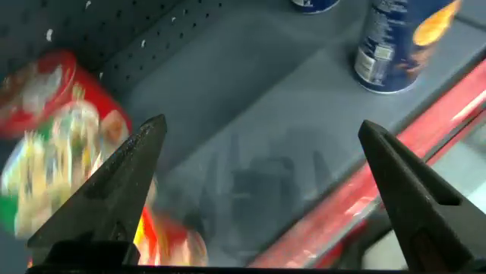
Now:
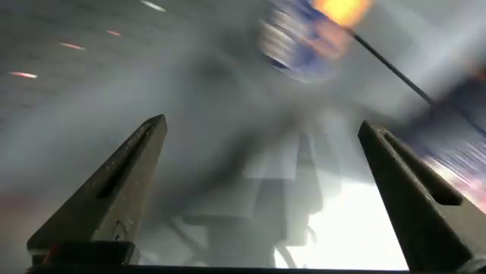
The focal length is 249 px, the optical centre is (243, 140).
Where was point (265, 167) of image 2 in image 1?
[302, 73]
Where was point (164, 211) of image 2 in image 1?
[239, 109]
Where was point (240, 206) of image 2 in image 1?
[288, 98]
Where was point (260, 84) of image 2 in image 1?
[291, 27]
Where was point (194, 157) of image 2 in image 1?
[254, 77]
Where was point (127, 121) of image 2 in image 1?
[208, 66]
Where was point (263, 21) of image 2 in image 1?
out of view
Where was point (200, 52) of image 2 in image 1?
[248, 18]
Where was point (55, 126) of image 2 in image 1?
[165, 79]
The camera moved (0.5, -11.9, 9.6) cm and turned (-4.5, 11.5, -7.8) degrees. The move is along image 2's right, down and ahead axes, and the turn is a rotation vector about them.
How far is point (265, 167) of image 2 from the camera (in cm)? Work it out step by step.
Same point in image 1: (302, 73)
Lens distortion: small
Corrected for the turn = (302, 73) rotated by (4.5, -11.5, 7.8) degrees = (262, 59)
Shift in y = 59 - 167 = -108 px
Pixels from centre = 59 - 140 = -81 px
Depth = (focal length × move down - pixels from centre × move ahead) / shift = (249 × (-11.9) - (-81) × 9.6) / (-108) = (-2963.1 - (-777.6)) / (-108) = -2185.5 / (-108) = 20.2 cm
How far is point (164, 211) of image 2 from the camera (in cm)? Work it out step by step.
Same point in image 1: (239, 109)
Lens distortion: small
Corrected for the turn = (239, 109) rotated by (4.5, -11.5, 7.8) degrees = (194, 84)
Shift in y = 84 - 211 = -127 px
Pixels from centre = 84 - 140 = -56 px
Depth = (focal length × move down - pixels from centre × move ahead) / shift = (249 × (-11.9) - (-56) × 9.6) / (-127) = (-2963.1 - (-537.6)) / (-127) = -2425.5 / (-127) = 19.1 cm
